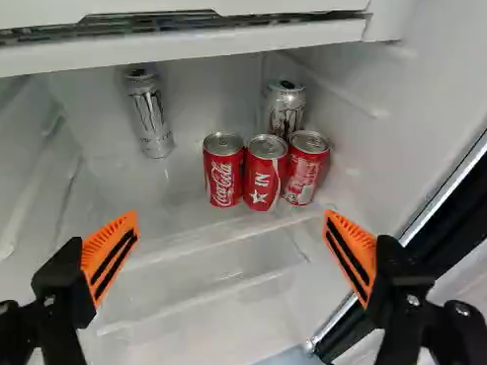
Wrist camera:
Is the red drink can seen at (310, 149) slimmer than 3.2 centimeters?
nope
From the camera's point of view, does the fridge seen at (400, 18) need to move closer or farther to get to the silver can seen at (154, 134)?
farther
Given the location of the red drink can seen at (310, 149), what camera-frame translation (left/right, up/down, forward/back) would bring the fridge seen at (400, 18) to it?
4.1 centimeters left, 10.6 centimeters down, 10.7 centimeters forward
For the red drink can seen at (310, 149), the stationary target, which direction must the silver can seen at (154, 134) be moved horizontally in the image?
right
